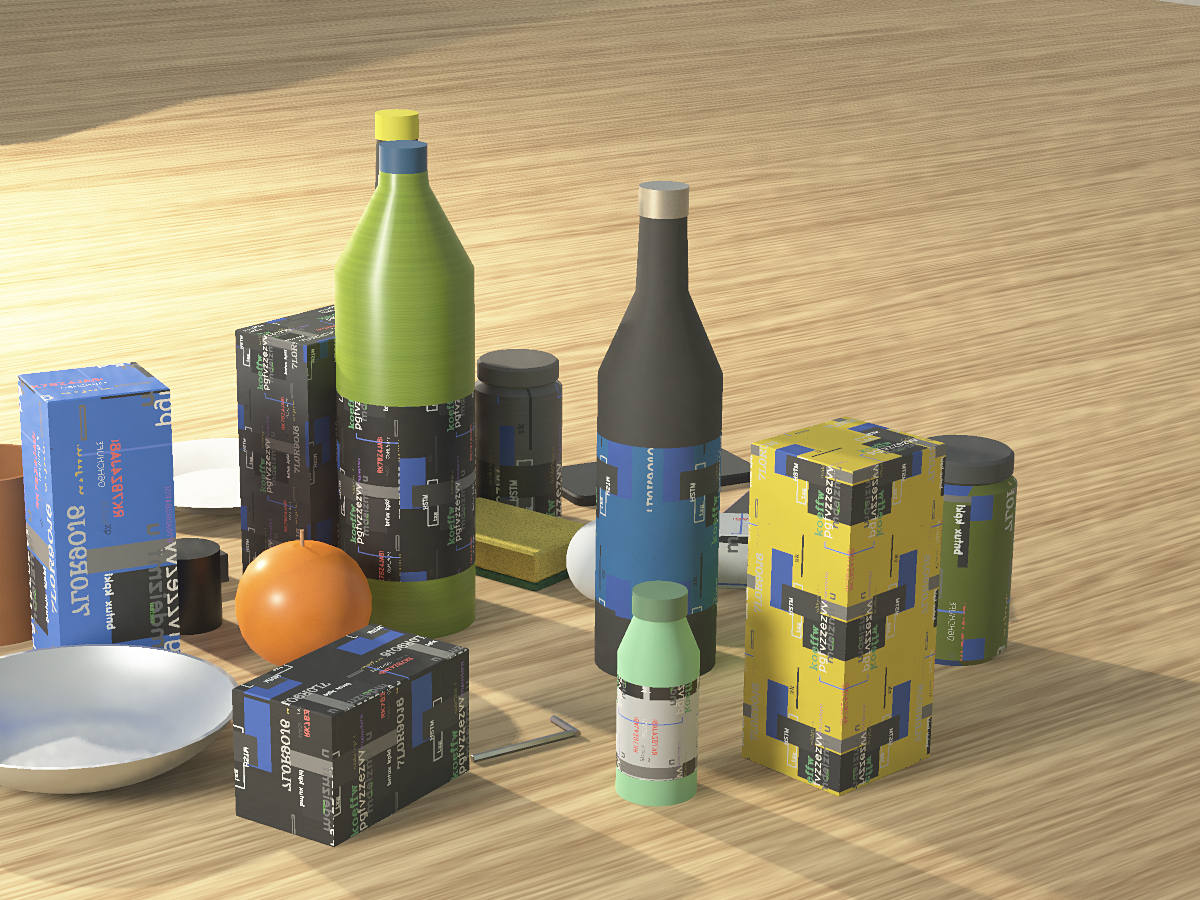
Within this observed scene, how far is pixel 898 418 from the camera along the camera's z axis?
6.961 feet

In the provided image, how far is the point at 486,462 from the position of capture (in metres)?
1.813

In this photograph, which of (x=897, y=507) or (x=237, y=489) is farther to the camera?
(x=237, y=489)

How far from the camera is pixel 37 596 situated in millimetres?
1546

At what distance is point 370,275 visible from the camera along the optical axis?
155.8cm

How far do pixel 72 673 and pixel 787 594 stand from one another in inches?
16.93

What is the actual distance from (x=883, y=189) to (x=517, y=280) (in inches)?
25.97

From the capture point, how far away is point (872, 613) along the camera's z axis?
1386 mm

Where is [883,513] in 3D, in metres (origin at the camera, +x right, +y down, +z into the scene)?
(0.153, 0.034, 1.374)

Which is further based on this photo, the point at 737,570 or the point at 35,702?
the point at 737,570

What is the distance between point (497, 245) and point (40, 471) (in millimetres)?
1285

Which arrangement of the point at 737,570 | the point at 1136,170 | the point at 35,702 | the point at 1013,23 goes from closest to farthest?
the point at 35,702
the point at 737,570
the point at 1136,170
the point at 1013,23

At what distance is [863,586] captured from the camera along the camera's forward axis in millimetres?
1375

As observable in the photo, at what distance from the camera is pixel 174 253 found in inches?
105.86

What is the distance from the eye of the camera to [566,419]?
6.913 feet

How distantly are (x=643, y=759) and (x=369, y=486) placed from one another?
12.15 inches

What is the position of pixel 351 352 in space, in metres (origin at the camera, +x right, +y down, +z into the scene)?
(-0.154, -0.060, 1.579)
